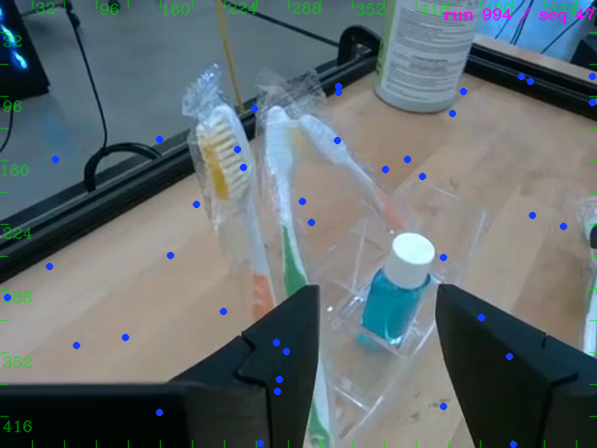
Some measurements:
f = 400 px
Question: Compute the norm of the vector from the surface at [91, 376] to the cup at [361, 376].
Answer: 16.5 cm

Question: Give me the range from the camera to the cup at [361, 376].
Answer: 25.4 cm

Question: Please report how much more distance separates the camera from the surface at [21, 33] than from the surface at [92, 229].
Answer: 168.0 cm

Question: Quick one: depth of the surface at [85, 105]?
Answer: 210.1 cm

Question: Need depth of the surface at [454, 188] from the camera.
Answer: 39.1 cm

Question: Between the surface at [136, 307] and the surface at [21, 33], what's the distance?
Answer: 229.5 cm

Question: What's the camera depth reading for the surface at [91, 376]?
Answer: 25.5 cm

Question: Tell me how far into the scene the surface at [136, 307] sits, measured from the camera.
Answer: 28.9 cm

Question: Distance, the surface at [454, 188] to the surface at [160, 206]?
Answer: 27.8 cm

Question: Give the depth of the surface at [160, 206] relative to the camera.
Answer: 36.1 cm

